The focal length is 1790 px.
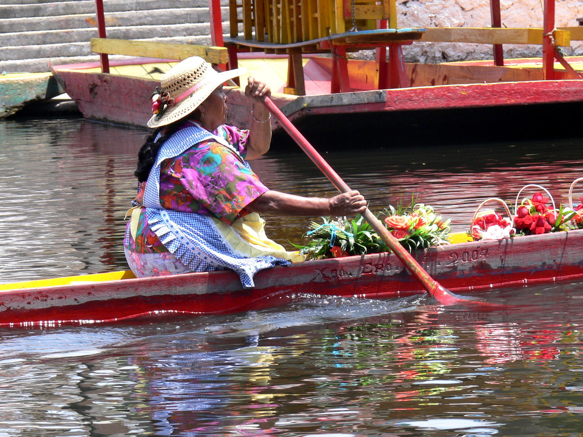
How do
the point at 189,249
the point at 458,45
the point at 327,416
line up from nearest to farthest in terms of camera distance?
the point at 327,416 < the point at 189,249 < the point at 458,45

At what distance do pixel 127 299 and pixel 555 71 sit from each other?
41.6 ft

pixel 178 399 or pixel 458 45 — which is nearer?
pixel 178 399

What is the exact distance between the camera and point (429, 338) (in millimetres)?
7258

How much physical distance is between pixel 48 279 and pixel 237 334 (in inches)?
62.3

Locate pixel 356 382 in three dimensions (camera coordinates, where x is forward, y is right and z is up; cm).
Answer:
(619, 22, -57)

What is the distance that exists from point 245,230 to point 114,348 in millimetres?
1202

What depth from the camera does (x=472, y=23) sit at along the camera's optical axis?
26844 millimetres

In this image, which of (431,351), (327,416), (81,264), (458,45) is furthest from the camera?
(458,45)

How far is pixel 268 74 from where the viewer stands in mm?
25578

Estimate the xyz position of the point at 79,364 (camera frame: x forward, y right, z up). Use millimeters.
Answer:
(6883, -814, -560)

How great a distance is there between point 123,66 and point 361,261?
18.4 meters

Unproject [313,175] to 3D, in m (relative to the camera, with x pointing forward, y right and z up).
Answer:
(15.91, 0.20, 0.39)

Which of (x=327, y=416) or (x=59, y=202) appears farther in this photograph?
(x=59, y=202)

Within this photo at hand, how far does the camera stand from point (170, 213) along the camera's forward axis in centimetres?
794

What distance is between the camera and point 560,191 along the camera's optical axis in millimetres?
12937

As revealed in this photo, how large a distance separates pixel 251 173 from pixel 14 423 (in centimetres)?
233

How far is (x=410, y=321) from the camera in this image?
25.7 feet

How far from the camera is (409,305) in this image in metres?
8.37

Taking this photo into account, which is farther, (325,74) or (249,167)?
(325,74)

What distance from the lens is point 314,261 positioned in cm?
843

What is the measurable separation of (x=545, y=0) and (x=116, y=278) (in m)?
10.5

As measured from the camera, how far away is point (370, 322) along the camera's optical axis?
7891 mm
